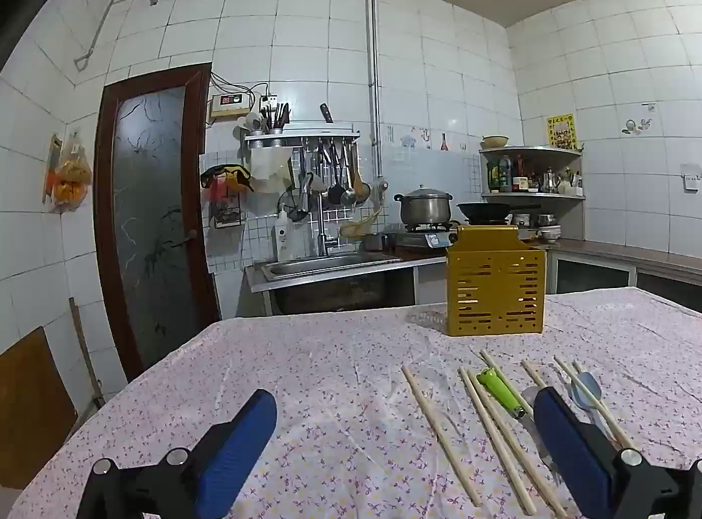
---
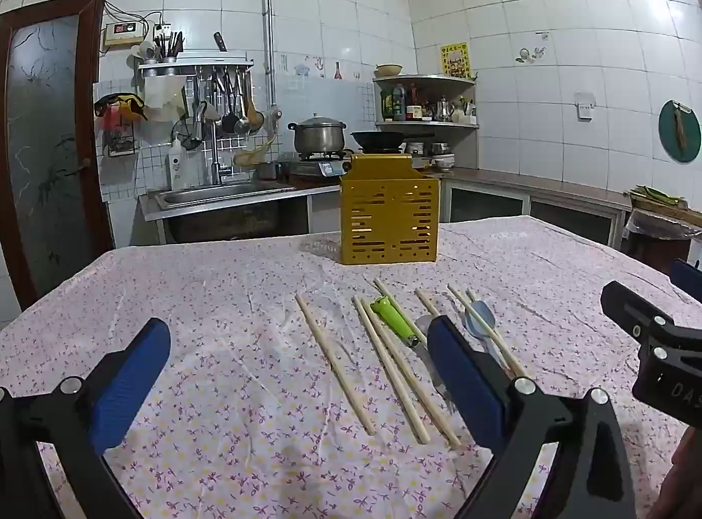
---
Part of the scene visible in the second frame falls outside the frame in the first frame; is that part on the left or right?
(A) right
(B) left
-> (A)
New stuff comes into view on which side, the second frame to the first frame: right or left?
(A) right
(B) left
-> (B)
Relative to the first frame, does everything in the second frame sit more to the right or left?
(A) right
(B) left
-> (B)
